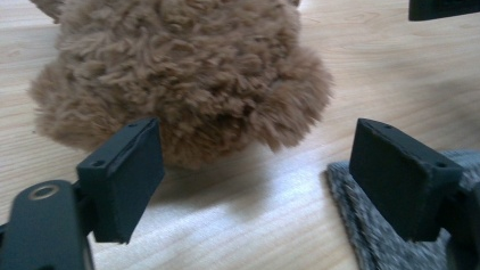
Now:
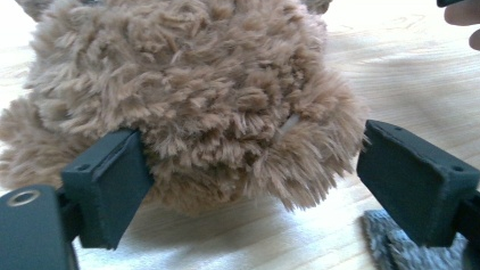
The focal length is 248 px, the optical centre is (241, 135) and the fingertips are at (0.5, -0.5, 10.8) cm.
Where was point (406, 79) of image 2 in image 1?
[364, 65]
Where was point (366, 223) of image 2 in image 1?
[329, 173]
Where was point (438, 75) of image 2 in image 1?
[389, 62]
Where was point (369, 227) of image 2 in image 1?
[331, 176]
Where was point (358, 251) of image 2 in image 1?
[323, 196]
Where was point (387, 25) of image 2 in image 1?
[348, 20]
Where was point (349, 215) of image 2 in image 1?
[316, 170]
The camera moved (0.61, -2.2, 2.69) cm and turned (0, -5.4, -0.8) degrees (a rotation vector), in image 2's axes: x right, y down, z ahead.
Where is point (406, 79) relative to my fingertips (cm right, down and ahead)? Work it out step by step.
Same point in image 1: (364, 65)
Lens distortion: small
With the camera's turn undone = (364, 65) rotated by (0, 5.4, 0.8) degrees = (396, 63)
Disparity in y = 63 - 79 = -16 px
Pixels from centre = 63 - 135 = -72 px
Depth = (focal length * move down - pixels from centre * move ahead) / disparity = (248 * (-2.2) - (-72) * 2.69) / (-16) = (-545.6 - (-193.68)) / (-16) = -351.92 / (-16) = 22.0 cm
Right of the camera: about 14.9 cm
Down from the camera: about -5.1 cm
Offset = (right, down, depth) - fingertips = (14.9, -5.1, 22.0) - (0.5, -0.5, 10.8) = (14.4, -4.6, 11.2) cm
Between the fingers? no
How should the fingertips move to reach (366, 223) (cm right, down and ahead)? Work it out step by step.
Same point in image 1: (329, 173)
Lens distortion: small
With the camera's turn undone = (329, 173) rotated by (0, 5.4, 0.8) degrees = (356, 176)
Disparity in y = 176 - 223 = -47 px
Pixels from centre = 176 - 135 = 41 px
Depth = (focal length * move down - pixels from centre * move ahead) / disparity = (248 * (-2.2) - 41 * 2.69) / (-47) = (-545.6 - 110.29) / (-47) = -655.89 / (-47) = 14.0 cm
Right of the camera = (x - centre x) * depth / focal length = (366 - 241) * 14.0 / 248 = 7.1 cm
Down from the camera = (y - centre y) * depth / focal length = (223 - 135) * 14.0 / 248 = 5.0 cm
Offset = (right, down, depth) - fingertips = (7.1, 5.0, 14.0) - (0.5, -0.5, 10.8) = (6.6, 5.5, 3.2) cm
Between the fingers? no
